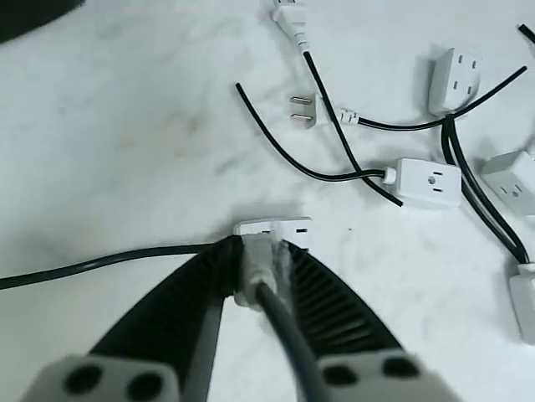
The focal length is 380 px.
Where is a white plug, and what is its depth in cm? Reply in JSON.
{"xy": [507, 173], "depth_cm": 26.8}
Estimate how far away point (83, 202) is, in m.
0.226
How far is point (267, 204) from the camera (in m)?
0.250
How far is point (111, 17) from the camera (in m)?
0.251
